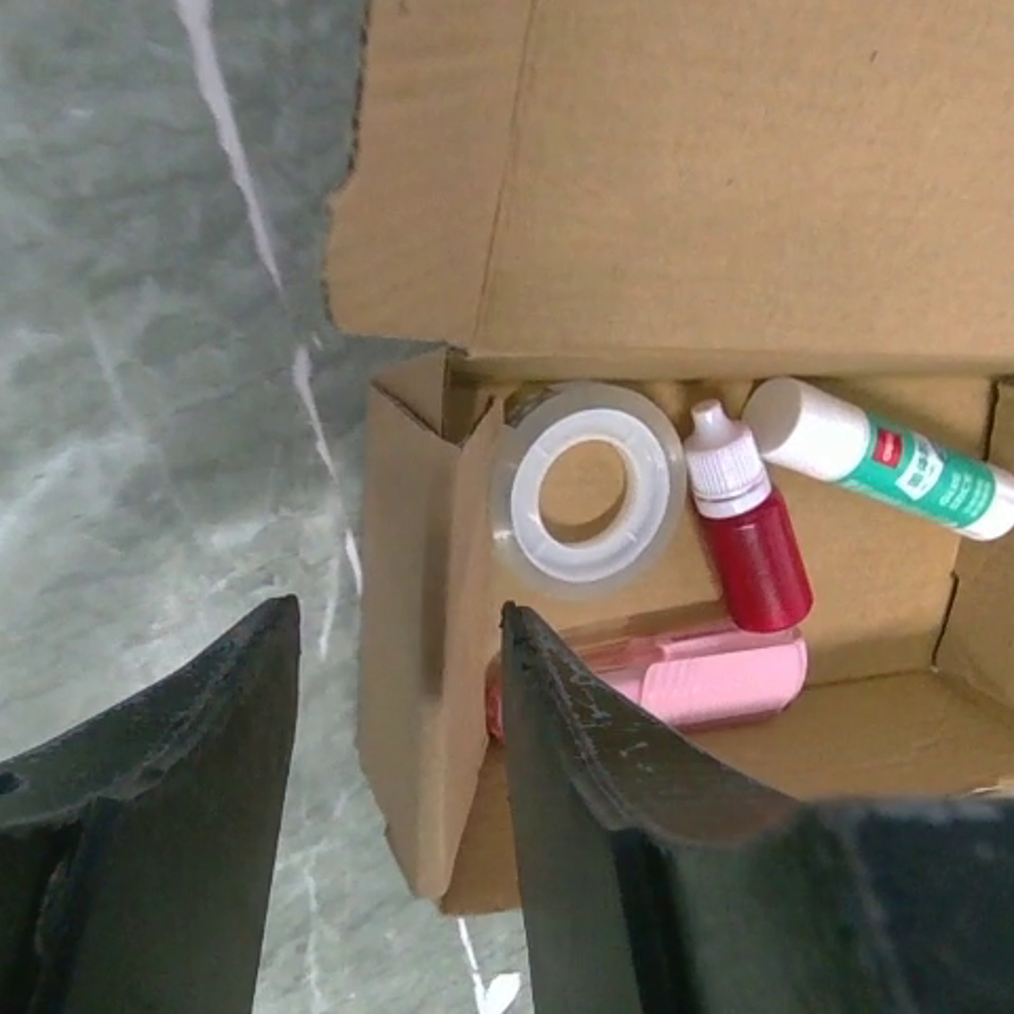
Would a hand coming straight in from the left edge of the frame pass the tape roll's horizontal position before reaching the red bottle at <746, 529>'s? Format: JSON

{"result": "yes"}

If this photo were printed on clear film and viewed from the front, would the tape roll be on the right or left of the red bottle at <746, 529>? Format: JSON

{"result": "left"}

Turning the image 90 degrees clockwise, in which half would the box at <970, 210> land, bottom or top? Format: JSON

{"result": "bottom"}

